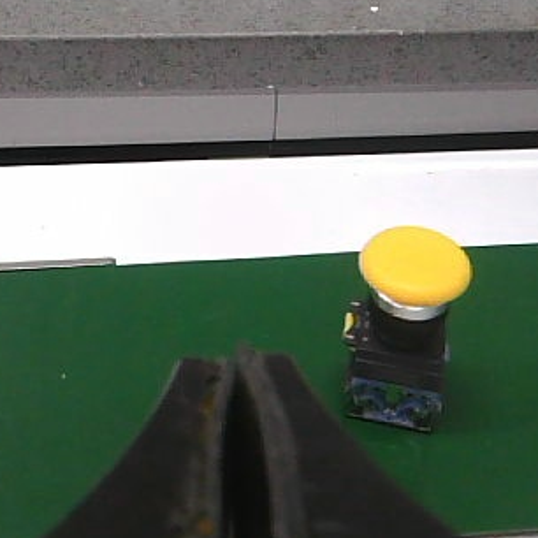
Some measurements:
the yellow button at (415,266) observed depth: 31.5 cm
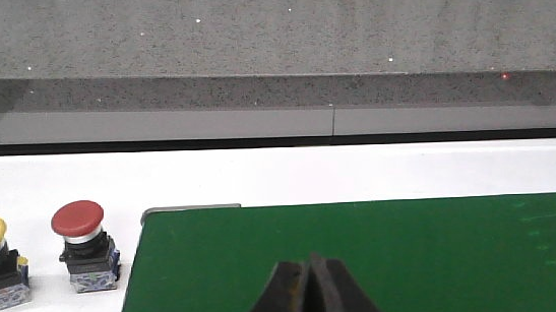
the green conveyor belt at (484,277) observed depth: 35.1 cm
